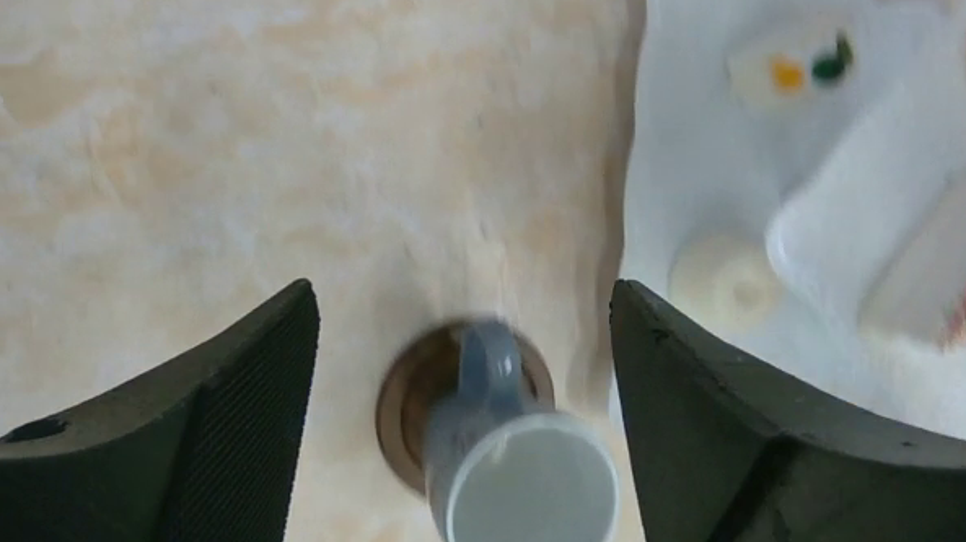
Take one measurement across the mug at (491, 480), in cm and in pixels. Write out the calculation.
Physical span: about 6.2 cm
Edge pixels: (436, 525), (571, 417)
Span in the image = sqrt((571 - 436)^2 + (525 - 417)^2) = 173 px
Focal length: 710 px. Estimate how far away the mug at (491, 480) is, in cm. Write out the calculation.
Distance from the camera = focal length * physical span / span in the image = 710 * 6.2 / 173 = 25.4 cm
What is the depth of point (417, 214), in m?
0.34
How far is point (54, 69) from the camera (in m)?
0.29
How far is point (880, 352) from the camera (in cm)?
25.1
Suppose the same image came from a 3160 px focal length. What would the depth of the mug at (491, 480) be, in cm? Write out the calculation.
Distance from the camera = focal length * physical span / span in the image = 3160 * 6.2 / 173 = 113.2 cm
